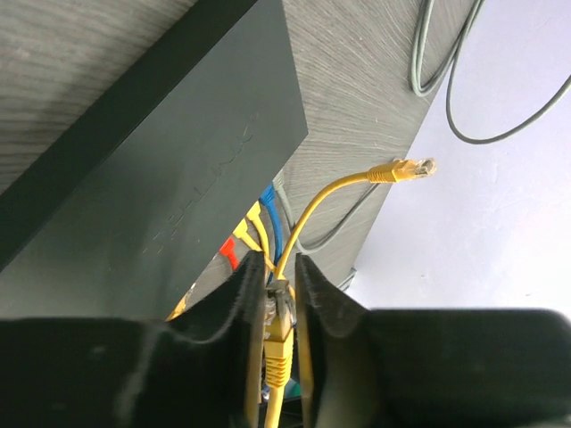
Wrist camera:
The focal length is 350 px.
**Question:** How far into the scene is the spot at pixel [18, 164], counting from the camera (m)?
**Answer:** 0.116 meters

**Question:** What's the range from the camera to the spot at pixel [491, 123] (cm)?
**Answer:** 62.5 centimeters

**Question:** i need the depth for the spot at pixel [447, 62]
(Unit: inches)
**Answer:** 21.6 inches

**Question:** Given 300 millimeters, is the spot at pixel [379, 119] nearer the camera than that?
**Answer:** no

